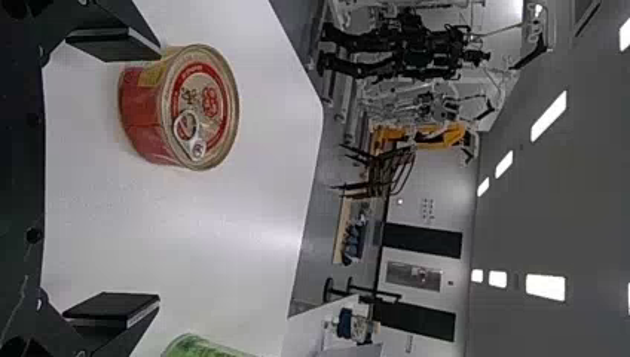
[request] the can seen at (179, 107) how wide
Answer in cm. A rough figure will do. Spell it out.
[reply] eight centimetres
